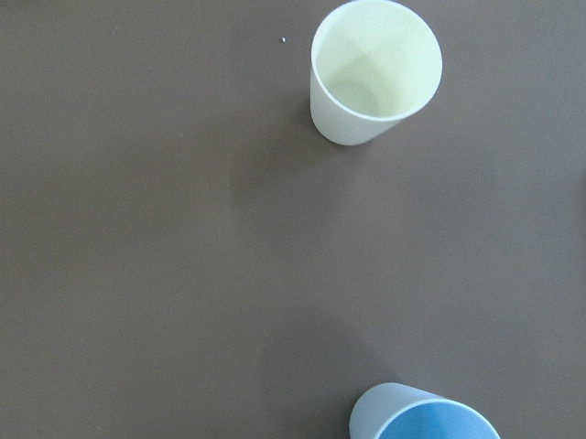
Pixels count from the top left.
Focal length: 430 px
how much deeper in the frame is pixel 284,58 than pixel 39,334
4.6 cm.
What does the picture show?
A whitish cup and a light blue cup sit on a plain dark grey-brown surface, with the blue one partly cut off at the bottom edge.
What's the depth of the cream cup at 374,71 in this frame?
31.2 cm.
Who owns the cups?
The photo doesn't show who owns them, so I can't tell.
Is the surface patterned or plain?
It looks mostly plain, with a few small specks.
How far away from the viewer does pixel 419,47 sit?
26.7 cm.
